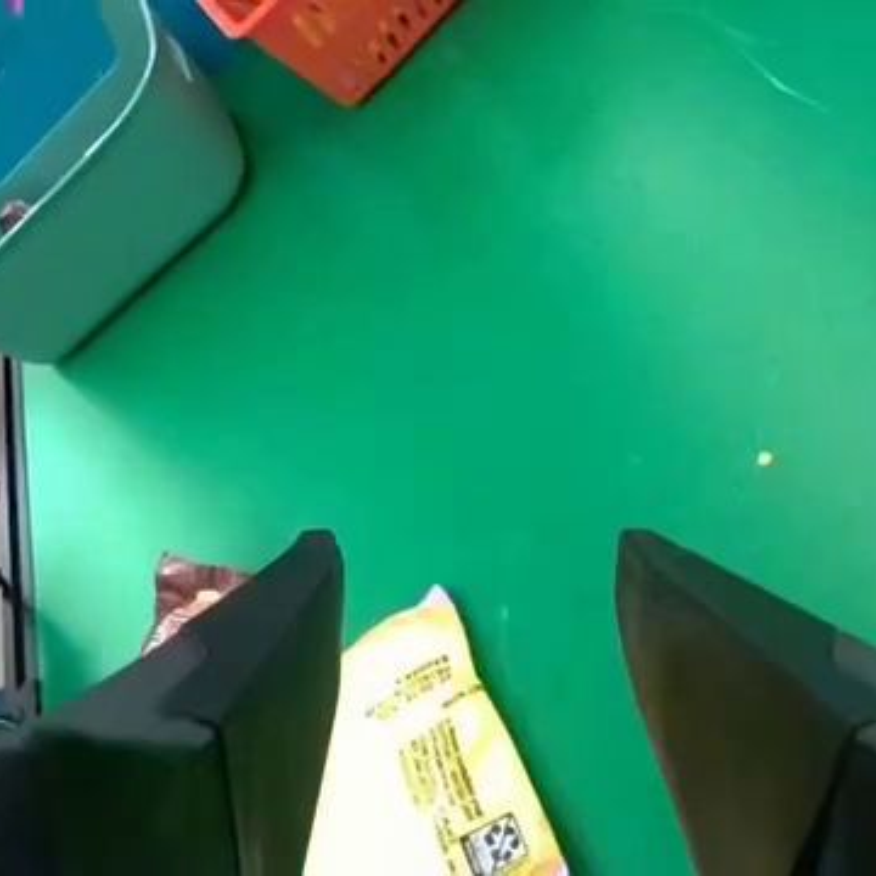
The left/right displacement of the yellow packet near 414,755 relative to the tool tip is 10 millimetres to the left.
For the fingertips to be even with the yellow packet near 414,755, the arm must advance 47 millimetres.
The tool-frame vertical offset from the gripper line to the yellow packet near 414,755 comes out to 76 millimetres down.
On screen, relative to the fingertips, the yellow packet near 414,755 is lower.
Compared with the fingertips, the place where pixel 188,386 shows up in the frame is higher.
